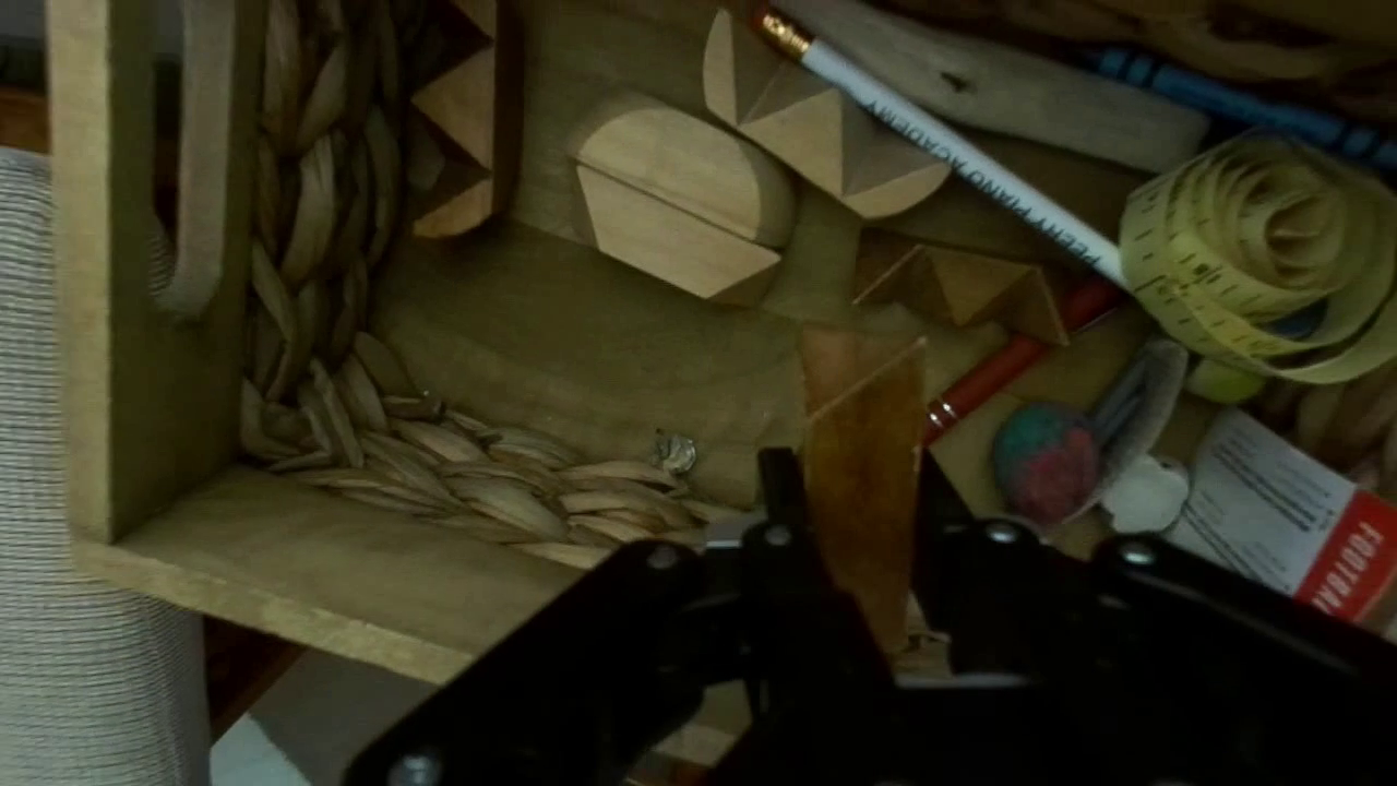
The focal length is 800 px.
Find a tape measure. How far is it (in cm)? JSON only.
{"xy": [1243, 261], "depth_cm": 18.9}
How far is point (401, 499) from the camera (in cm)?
23.2
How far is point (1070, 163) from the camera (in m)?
0.226
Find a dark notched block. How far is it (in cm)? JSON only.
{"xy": [970, 286], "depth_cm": 22.7}
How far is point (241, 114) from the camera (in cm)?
17.5
